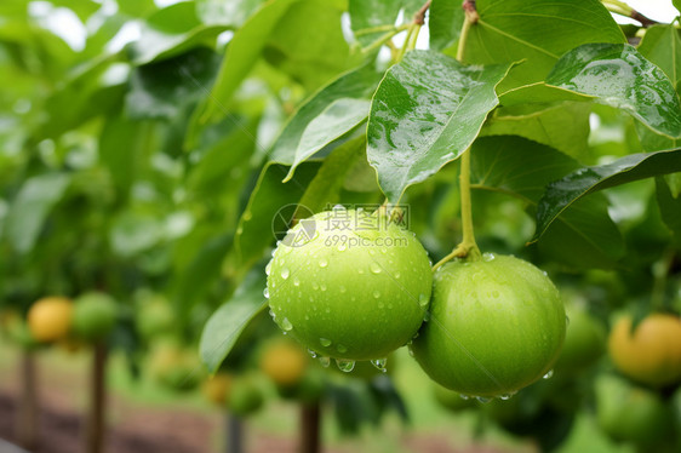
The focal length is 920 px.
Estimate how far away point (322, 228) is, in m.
0.403
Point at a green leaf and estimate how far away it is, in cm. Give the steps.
Location: (427, 116)
Endpoints: (378, 182), (470, 67)
Size in pixels = √((470 − 378)² + (182 − 67)²) = 147 px
Actual size ≈ 6.1 cm
Distance from the camera = focal length × actual size / size in pixels = 920 × 6.1 / 147 = 38.2 cm
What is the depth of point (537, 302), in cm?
41.0
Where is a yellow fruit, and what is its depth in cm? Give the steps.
Location: (284, 362)
Endpoints: (263, 351), (304, 373)
Size in pixels = √((304 − 263)² + (373 − 351)²) = 47 px
Actual size ≈ 5.6 cm
Distance from the camera = focal length × actual size / size in pixels = 920 × 5.6 / 47 = 109.6 cm
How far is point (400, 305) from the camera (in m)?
0.397
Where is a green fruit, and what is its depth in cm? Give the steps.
Location: (349, 285)
Endpoints: (269, 276), (429, 293)
Size in pixels = √((429 − 269)² + (293 − 276)²) = 161 px
Actual size ≈ 7.0 cm
Distance from the camera = focal length × actual size / size in pixels = 920 × 7.0 / 161 = 40.0 cm
